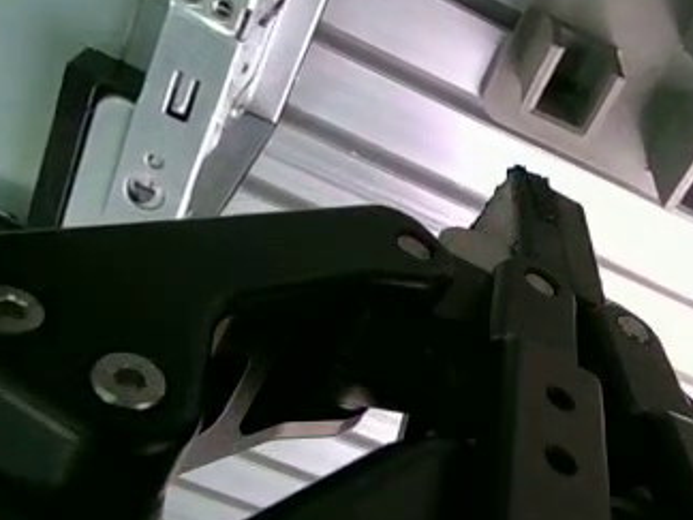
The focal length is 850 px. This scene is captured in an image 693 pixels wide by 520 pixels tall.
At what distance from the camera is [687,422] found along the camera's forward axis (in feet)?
0.327

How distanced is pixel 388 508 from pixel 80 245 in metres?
0.043

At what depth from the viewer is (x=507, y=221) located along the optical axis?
0.476 feet

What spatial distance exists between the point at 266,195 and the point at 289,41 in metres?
0.078

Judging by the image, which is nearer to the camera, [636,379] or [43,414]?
[43,414]

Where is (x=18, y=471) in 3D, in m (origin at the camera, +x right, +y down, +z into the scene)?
(-0.028, 0.019, 0.078)

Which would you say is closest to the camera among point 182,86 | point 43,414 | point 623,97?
point 43,414

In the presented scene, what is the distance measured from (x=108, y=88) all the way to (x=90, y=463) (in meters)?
0.138

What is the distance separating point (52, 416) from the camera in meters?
0.075

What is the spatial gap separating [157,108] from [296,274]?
10.4cm

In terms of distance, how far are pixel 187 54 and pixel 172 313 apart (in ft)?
0.360

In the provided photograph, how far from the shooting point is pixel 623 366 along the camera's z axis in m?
0.113

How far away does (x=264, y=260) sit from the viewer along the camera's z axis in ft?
0.342

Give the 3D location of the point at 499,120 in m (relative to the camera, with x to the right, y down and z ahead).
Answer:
(0.065, -0.059, 0.354)

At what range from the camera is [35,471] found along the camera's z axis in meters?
0.077

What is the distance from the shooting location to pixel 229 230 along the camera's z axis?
0.107m

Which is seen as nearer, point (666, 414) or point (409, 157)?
point (666, 414)

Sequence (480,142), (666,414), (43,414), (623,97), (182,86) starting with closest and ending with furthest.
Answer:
(43,414)
(666,414)
(182,86)
(623,97)
(480,142)

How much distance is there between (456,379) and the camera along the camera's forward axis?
11.0 centimetres

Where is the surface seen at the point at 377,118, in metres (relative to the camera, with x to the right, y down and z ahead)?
(0.014, -0.061, 0.367)

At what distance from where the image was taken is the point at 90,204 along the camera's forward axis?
0.698ft

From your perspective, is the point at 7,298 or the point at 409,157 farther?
the point at 409,157

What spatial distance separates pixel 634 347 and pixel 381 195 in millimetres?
271
